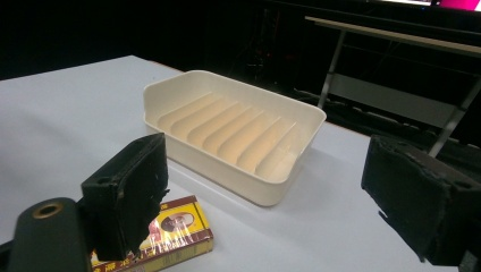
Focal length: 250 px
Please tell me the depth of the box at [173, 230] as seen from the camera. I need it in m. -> Maybe 0.236 meters.
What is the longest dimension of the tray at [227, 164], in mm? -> I'd guess 246 millimeters.
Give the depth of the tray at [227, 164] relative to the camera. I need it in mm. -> Close to 289 millimeters.
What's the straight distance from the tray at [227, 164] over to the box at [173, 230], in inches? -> I get 3.6 inches.
